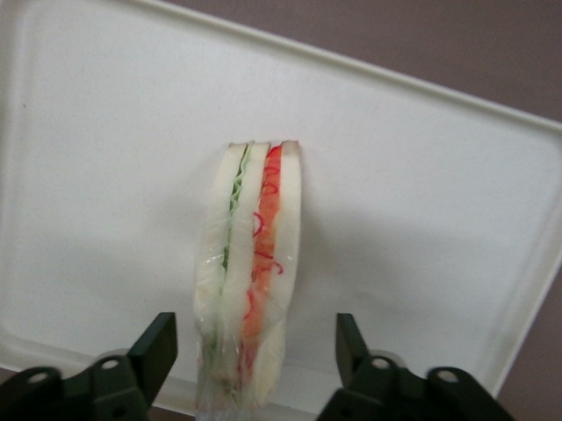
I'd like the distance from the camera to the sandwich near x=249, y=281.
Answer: 162 mm
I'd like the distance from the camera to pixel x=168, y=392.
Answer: 257 mm
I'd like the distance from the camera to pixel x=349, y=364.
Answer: 119 mm
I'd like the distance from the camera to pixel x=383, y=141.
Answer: 219 mm
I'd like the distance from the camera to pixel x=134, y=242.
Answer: 235 mm
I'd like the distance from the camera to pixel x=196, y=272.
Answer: 166 mm
